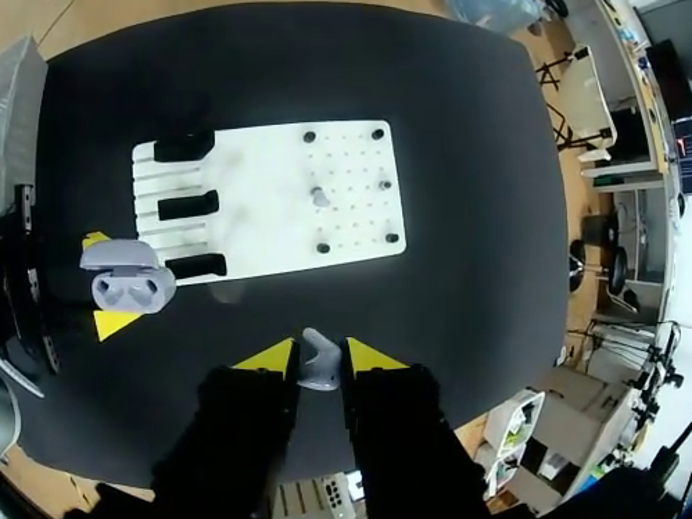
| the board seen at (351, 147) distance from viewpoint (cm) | 31 |
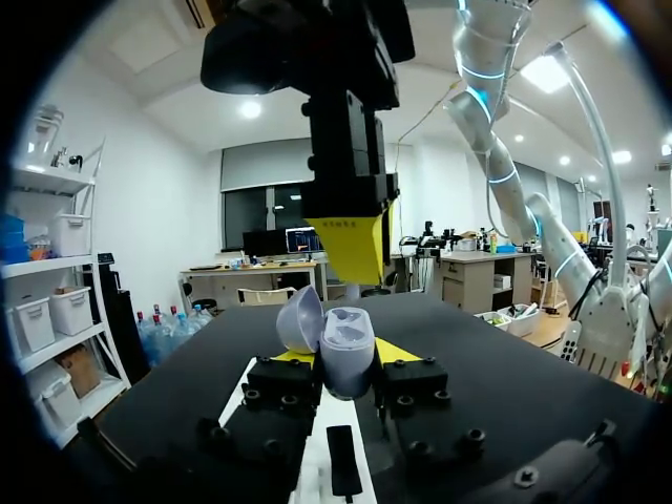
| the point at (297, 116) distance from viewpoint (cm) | 216 |
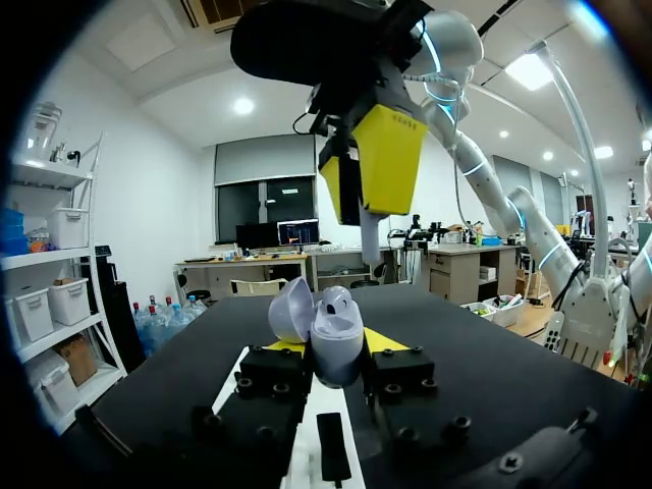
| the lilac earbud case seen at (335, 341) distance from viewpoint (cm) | 9 |
